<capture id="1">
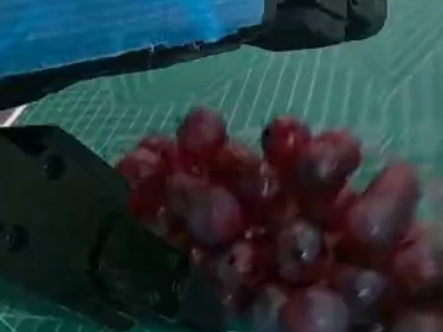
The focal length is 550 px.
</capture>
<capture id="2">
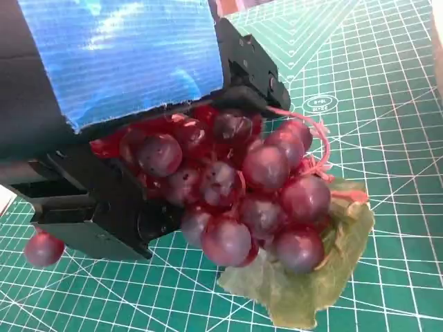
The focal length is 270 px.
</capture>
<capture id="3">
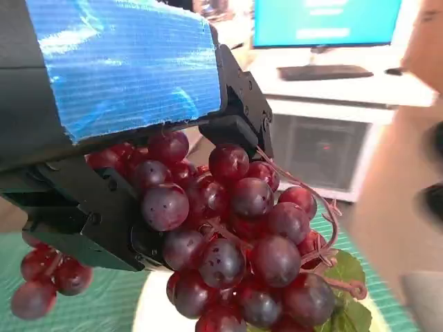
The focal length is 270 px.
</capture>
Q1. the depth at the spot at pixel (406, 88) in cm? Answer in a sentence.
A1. Along the camera's viewing axis, the spot at pixel (406, 88) is 109.1 cm out.

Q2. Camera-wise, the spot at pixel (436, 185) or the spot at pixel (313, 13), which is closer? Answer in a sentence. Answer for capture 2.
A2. Between the spot at pixel (436, 185) and the spot at pixel (313, 13), the one closer to the camera is the spot at pixel (436, 185).

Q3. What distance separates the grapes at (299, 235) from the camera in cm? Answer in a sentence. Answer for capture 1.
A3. The camera sees the grapes at (299, 235) at a depth of 14.9 cm.

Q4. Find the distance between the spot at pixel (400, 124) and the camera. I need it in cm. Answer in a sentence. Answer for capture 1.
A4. The camera is separated from the spot at pixel (400, 124) by 23.9 cm.

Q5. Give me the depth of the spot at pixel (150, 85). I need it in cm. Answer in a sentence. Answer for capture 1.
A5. In camera coordinates, the spot at pixel (150, 85) has a depth of 32.6 cm.

